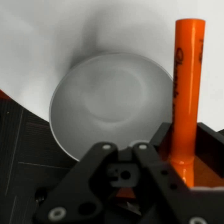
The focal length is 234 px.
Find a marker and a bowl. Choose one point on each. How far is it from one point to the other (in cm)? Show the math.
Marker: at (188, 80), depth ≈ 14.3 cm
Bowl: at (111, 100), depth ≈ 36.6 cm
Difference across the image ≈ 7.3 cm
Depth difference = 36.6 − 14.3 = 22.3 cm
Total distance = √(difference across the image² + depth difference²) = √(7.3² + 22.3²) = 23.5 cm
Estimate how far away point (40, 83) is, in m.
0.327
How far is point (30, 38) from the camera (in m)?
0.295
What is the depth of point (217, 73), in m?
0.387
